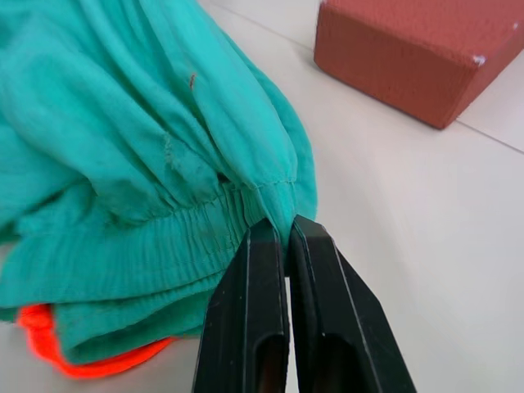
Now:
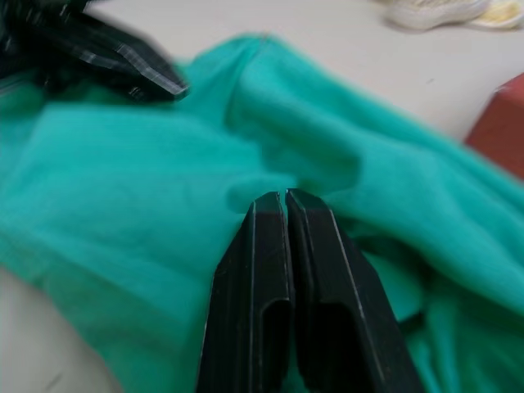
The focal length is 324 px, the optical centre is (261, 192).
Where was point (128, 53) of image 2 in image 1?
out of view
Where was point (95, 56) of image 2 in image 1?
out of view
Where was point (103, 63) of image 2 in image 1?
out of view
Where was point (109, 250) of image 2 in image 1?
out of view
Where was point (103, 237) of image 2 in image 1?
out of view
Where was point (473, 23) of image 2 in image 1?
out of view
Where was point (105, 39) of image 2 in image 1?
out of view
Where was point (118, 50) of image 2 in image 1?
out of view
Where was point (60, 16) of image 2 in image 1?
out of view
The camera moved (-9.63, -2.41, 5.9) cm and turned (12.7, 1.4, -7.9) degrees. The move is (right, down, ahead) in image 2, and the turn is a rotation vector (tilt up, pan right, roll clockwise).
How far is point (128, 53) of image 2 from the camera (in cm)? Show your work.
In image 1: out of view, so can't triangulate
Estimated depth ~ 14.9 cm
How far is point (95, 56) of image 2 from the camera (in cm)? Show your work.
In image 1: out of view, so can't triangulate
Estimated depth ~ 14.6 cm
